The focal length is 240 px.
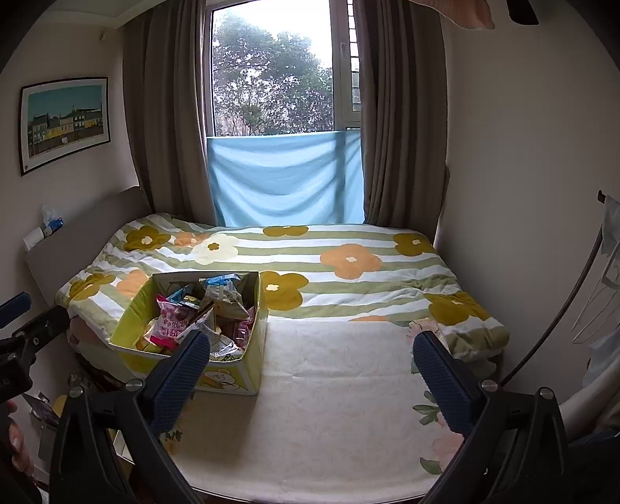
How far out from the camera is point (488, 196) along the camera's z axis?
949mm

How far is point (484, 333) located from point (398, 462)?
21.65 inches

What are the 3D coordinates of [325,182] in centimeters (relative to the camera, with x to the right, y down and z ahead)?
(10.9, -48.8, 165.4)

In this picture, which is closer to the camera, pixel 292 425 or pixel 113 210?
pixel 292 425

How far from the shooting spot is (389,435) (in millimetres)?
315

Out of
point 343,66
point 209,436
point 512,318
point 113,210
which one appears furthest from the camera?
point 343,66

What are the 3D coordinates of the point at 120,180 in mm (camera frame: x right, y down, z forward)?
(-1402, -557, 1338)

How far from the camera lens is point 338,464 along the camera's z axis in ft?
0.903

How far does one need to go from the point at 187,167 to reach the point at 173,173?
0.181 meters

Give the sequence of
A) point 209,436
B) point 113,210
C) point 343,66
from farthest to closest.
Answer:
1. point 343,66
2. point 113,210
3. point 209,436

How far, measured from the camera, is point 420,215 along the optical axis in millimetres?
1570

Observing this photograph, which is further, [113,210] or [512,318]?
[113,210]

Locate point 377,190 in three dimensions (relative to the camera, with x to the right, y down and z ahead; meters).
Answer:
(0.433, -0.397, 1.491)

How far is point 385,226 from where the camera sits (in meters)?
1.594

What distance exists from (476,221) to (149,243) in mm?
1873

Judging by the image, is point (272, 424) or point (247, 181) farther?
point (247, 181)

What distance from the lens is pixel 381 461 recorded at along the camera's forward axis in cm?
27.2

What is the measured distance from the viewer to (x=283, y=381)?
1.414 feet

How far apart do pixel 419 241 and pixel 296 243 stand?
693 millimetres

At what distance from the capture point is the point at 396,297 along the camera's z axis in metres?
0.909

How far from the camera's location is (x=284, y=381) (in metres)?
0.433

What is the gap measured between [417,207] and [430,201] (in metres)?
0.111

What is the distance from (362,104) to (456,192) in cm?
82.3
